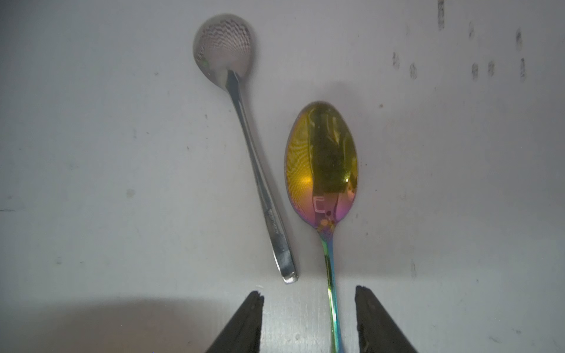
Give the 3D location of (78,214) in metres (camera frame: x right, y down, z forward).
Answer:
(-0.149, 0.018, 0.134)

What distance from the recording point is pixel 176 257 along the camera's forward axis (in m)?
0.13

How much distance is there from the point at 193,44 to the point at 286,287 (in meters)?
0.17

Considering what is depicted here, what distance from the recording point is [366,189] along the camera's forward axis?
5.27 inches

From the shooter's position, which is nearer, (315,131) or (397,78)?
(315,131)

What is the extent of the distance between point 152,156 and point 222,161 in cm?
4.9

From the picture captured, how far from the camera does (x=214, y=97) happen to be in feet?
0.45

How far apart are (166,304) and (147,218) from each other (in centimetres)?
5.6

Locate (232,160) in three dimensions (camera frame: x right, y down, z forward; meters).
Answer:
(-0.045, -0.016, 0.135)

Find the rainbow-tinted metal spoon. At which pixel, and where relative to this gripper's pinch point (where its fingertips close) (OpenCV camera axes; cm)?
(320, 159), offset (1.3, -6.4, 1.6)

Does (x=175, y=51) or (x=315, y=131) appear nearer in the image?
(x=315, y=131)

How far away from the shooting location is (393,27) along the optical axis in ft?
0.46

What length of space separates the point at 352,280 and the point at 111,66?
8.48 inches

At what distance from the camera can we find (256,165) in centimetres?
13.3

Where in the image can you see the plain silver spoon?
(262, 183)

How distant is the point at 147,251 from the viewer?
133 millimetres

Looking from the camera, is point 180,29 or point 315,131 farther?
point 180,29

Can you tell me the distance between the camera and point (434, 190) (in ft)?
0.44

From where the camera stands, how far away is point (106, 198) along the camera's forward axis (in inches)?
5.28
